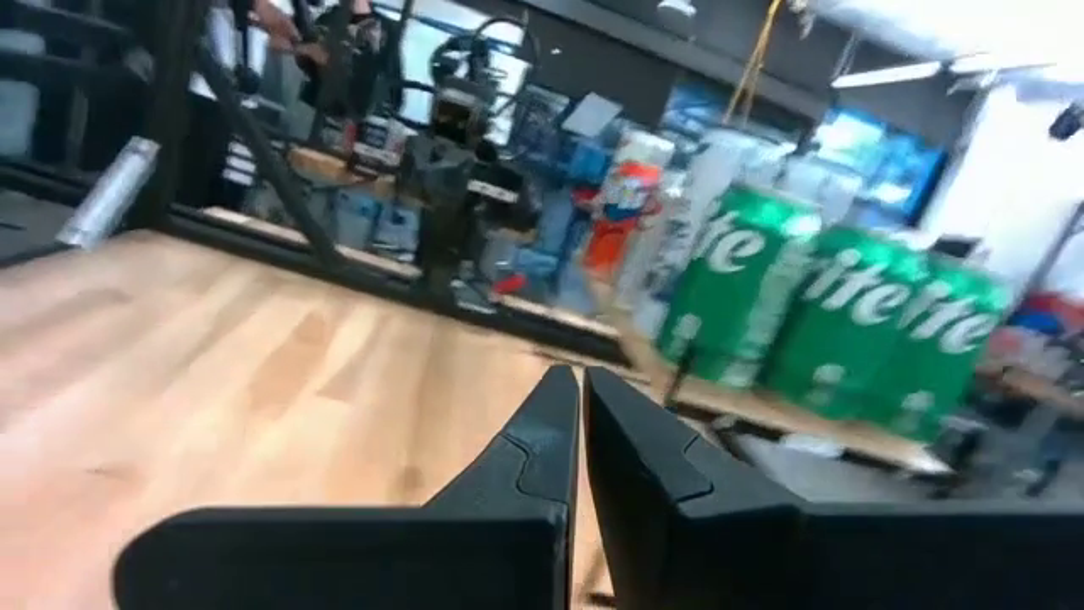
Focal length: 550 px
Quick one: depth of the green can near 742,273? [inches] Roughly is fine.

12

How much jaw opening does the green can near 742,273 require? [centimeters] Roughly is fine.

6

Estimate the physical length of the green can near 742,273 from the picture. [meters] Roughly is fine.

0.11

